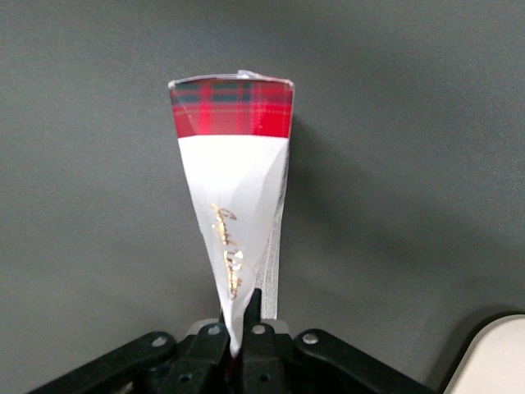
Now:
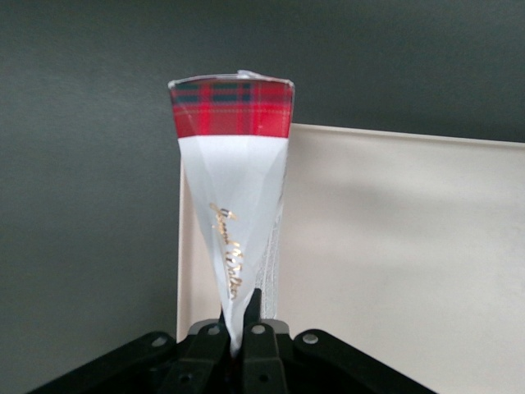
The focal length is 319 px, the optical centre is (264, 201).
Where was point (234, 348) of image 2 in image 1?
moved
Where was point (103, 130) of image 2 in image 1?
[381, 282]
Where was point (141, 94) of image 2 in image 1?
[442, 257]
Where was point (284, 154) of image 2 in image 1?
moved
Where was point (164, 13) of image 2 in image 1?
[510, 180]
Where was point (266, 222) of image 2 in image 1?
moved
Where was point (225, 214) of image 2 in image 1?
moved
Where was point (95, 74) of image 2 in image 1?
[400, 221]
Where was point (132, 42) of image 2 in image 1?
[458, 200]
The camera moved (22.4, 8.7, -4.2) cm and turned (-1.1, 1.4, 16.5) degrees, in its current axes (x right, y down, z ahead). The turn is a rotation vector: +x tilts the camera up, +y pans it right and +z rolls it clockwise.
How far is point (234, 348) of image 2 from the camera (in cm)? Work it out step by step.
Match in image 1: it moved, so can't triangulate
Estimated depth ≈ 12.0 cm
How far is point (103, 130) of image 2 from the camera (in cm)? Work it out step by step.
Match in image 1: (381, 282)
Lens distortion: small
With the camera's turn undone = (381, 282) rotated by (1.1, -1.4, -16.5) degrees = (389, 240)
Disparity in x = 389 - 103 = 286 px
Pixels from centre = 389 - 264 = 125 px
Depth = (focal length × move right - pixels from centre × move ahead) / disparity = (319 × 22.4 - 125 × (-4.2)) / 286 = (7145.6 - (-525)) / 286 = 7670.6 / 286 = 26.8 cm
